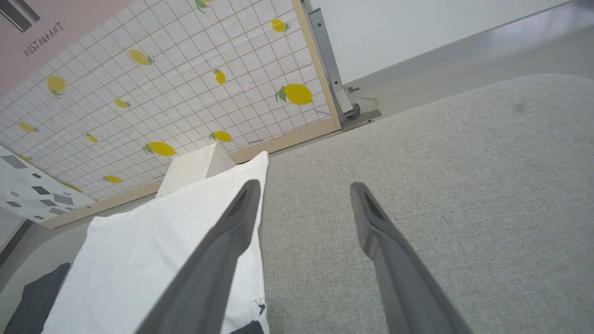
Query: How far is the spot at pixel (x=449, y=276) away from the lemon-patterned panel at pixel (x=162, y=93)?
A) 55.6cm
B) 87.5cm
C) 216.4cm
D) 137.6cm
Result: B)
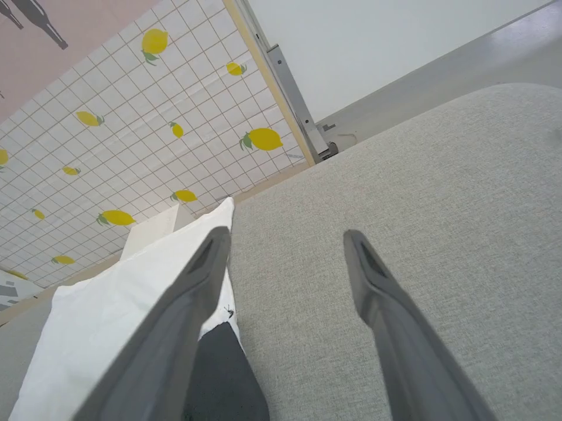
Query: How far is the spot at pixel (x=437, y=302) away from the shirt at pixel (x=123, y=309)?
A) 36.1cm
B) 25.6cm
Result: A)
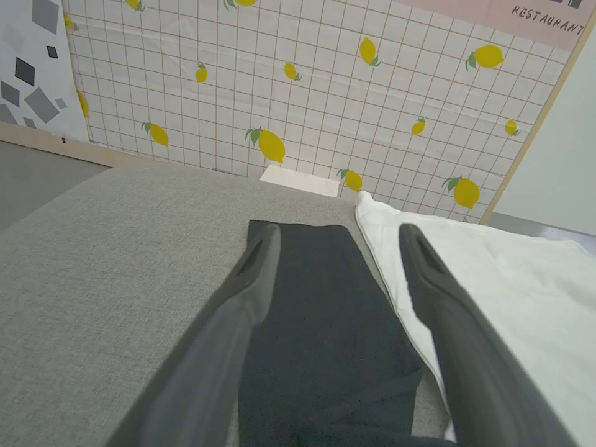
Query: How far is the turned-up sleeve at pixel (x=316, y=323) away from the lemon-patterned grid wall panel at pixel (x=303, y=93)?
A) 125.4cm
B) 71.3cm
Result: B)
